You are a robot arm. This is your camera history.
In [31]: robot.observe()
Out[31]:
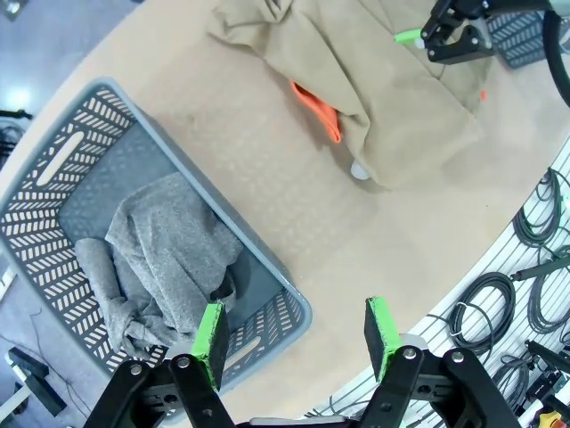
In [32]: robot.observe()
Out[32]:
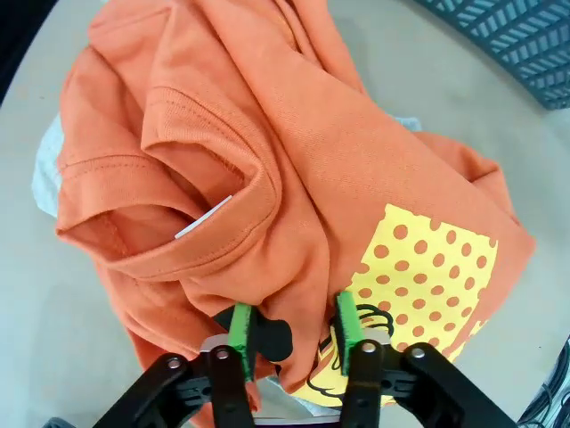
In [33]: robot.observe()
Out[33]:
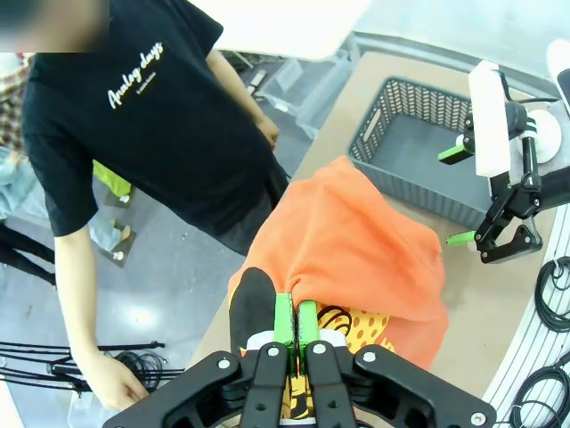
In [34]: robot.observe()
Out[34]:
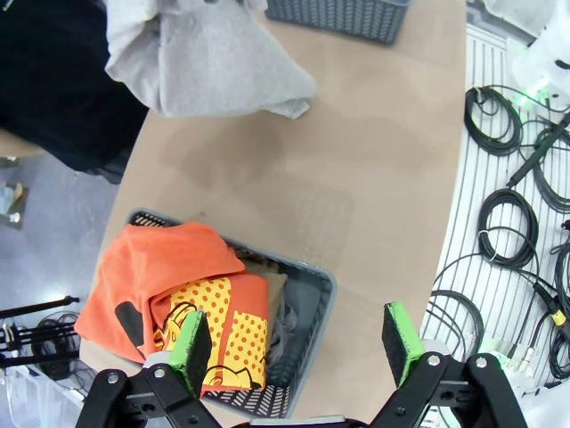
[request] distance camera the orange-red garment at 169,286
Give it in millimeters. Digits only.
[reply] 286
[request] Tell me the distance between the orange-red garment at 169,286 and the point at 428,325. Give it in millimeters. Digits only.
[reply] 538
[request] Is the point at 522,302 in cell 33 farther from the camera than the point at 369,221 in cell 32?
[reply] yes
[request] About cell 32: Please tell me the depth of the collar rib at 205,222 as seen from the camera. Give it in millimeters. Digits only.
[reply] 108
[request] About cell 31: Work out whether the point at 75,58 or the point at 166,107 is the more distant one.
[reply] point at 75,58
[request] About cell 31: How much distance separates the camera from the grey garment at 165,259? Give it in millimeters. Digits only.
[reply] 299
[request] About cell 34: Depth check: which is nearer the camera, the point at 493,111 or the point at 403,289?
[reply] point at 403,289
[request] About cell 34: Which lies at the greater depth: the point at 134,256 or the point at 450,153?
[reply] point at 450,153
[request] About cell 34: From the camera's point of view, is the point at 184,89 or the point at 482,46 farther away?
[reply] point at 482,46
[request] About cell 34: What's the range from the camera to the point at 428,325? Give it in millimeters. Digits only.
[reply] 599
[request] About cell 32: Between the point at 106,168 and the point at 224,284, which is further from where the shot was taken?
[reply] point at 224,284
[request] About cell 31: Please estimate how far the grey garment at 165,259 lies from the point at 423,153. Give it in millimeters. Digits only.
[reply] 287
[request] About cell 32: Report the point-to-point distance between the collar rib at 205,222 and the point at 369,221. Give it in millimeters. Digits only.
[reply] 66
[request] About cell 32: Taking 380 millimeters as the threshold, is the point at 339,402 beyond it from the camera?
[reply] no
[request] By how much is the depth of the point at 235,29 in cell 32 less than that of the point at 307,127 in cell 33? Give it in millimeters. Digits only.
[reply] 1597
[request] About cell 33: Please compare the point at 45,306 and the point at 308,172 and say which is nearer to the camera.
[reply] point at 308,172
